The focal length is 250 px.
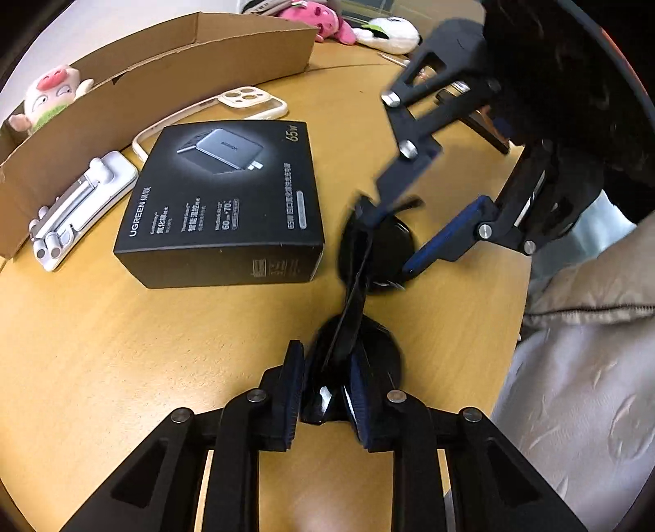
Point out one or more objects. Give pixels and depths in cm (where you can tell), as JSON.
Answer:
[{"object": "black cardboard charger box", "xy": [221, 205], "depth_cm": 11.4}, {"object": "pink-and-white plush pig", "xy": [53, 94]}, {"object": "cream phone case", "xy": [229, 102], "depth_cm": 20.4}, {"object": "long open brown cardboard box", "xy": [164, 74]}, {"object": "round yellow wooden table", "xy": [123, 368], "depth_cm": 11.0}, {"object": "white folding phone stand", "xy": [78, 201]}]

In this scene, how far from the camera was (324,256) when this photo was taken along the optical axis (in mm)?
171

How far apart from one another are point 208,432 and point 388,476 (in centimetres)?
12.2

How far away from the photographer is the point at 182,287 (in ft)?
0.452

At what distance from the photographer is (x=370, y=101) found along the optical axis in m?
0.288

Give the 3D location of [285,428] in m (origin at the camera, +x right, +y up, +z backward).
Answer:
(-0.012, -0.045, -0.069)

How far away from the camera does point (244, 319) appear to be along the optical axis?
142 millimetres

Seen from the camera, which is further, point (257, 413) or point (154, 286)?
point (154, 286)

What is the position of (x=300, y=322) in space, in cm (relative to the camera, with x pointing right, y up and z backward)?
(-1.5, -2.3, -14.9)

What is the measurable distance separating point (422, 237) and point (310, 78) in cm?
30.7

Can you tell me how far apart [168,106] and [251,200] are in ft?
0.643

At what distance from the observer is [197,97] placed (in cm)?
19.4

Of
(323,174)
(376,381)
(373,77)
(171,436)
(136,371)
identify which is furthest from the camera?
(373,77)

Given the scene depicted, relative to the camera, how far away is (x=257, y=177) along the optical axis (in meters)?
0.126

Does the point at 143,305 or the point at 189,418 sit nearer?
the point at 189,418

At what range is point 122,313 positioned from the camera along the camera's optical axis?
122 mm

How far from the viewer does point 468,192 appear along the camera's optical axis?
9.77 inches

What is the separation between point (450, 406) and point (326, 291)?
122 mm
